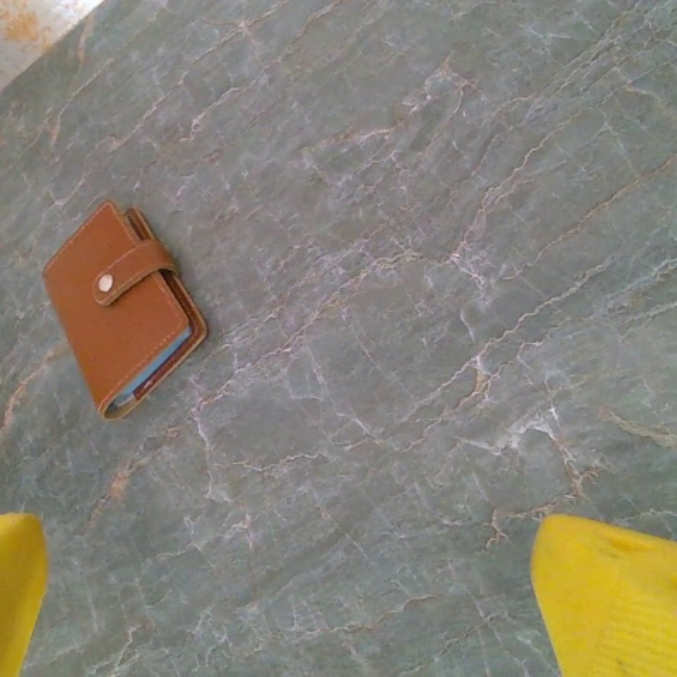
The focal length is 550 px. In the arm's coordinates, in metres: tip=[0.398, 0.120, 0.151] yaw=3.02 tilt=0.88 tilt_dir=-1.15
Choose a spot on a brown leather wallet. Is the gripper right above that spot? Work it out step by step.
Brown leather wallet: at (130, 316)
Spot straight below the gripper: (482, 510)
Gap right in the image ≈ -0.165 m
Gap up in the image ≈ 0.096 m
Image right, in the arm's axes = (cos(yaw), sin(yaw)) = (cos(3.02), sin(3.02)) = (-0.993, 0.121)
Image up, in the arm's axes = (-sin(yaw), cos(yaw)) = (-0.121, -0.993)
Move = gap right × image right + gap up × image up = -0.165 × (-0.993, 0.121) + 0.096 × (-0.121, -0.993) = (0.152, -0.115) m
Target = tip + move = (0.398, 0.120) + (0.152, -0.115) = (0.550, 0.005) m
Distance to move = √(0.152² + (-0.115)²) = 0.191 m
Lined up (within 0.02 m)? 0.191 ≥ 0.02, so no
